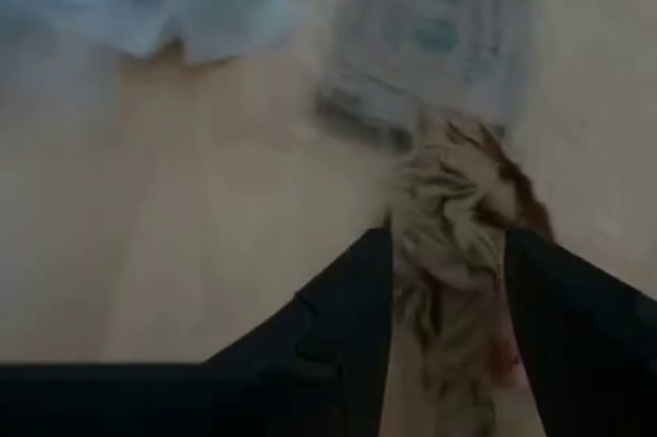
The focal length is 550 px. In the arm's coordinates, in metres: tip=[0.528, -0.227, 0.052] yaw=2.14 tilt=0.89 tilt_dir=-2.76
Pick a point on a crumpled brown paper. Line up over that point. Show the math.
Crumpled brown paper: at (451, 212)
Going straight down, the gripper lands at: (427, 287)
Offset right in the picture ≈ 0.005 m
Offset up in the picture ≈ 0.018 m
Picture right, in the arm's axes = (cos(yaw), sin(yaw)) = (cos(2.14), sin(2.14)) = (-0.539, 0.842)
Picture up, in the arm's axes = (-sin(yaw), cos(yaw)) = (-0.842, -0.539)
Move = offset right * picture right + offset up * picture up = 0.005 * (-0.539, 0.842) + 0.018 * (-0.842, -0.539) = (-0.018, -0.005) m
Goal = tip + move = (0.528, -0.227) + (-0.018, -0.005) = (0.510, -0.232) m
Distance to move = sqrt((-0.018)^2 + (-0.005)^2) = 0.019 m
Already lined up (within 0.02 m)? 0.019 < 0.02, so yes
